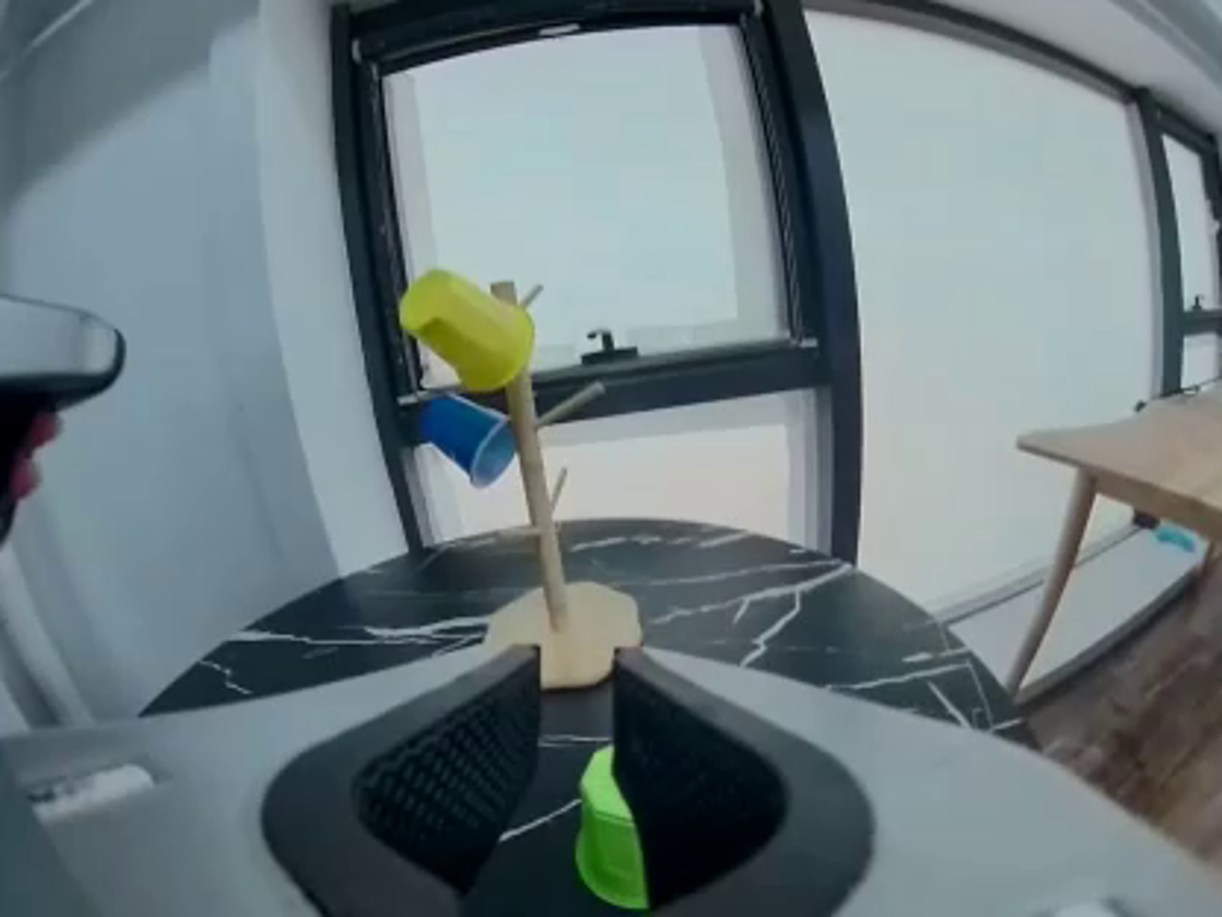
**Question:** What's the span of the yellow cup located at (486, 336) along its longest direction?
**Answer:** 9.2 centimeters.

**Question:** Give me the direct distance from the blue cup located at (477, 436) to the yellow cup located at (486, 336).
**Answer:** 10.7 centimeters.

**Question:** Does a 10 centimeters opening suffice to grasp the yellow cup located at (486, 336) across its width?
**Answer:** Yes.

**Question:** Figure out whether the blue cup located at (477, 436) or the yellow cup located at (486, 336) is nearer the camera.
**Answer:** The yellow cup.

